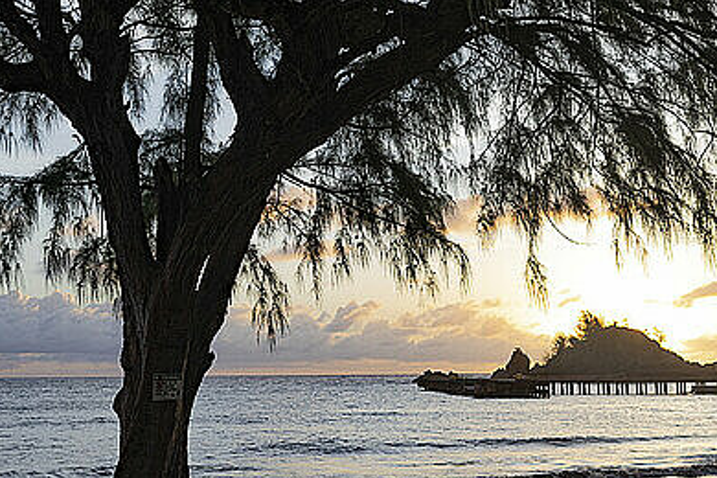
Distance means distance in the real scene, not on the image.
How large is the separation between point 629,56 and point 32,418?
35.7m

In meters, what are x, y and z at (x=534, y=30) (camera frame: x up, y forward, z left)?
(0.95, 5.17, -0.80)

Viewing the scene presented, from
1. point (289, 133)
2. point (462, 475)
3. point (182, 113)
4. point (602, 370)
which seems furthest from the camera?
point (602, 370)

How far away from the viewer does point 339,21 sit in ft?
16.6

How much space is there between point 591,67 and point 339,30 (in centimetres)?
124

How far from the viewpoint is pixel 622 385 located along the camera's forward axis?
76.4 meters

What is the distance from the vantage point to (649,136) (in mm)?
5453

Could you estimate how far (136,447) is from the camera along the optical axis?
5139 millimetres

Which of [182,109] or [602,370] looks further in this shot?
[602,370]

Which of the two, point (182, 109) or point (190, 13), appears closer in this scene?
point (190, 13)

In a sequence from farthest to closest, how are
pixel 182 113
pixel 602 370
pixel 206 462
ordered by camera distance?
pixel 602 370 > pixel 206 462 > pixel 182 113

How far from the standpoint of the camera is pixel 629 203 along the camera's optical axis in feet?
19.5

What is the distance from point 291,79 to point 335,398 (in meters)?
55.3

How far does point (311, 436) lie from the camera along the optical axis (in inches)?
1202

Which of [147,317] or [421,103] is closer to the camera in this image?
[147,317]

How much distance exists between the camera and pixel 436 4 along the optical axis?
4.64m

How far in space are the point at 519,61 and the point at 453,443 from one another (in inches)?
871

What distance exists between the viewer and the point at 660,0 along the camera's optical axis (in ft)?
15.4

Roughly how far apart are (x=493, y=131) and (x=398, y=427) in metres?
29.2

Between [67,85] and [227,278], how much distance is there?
122cm

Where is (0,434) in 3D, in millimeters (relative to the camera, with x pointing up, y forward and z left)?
(-5520, 31146, 10061)

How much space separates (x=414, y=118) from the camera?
6.75 meters

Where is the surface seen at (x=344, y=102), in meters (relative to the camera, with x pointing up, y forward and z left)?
(0.60, 4.94, 0.06)
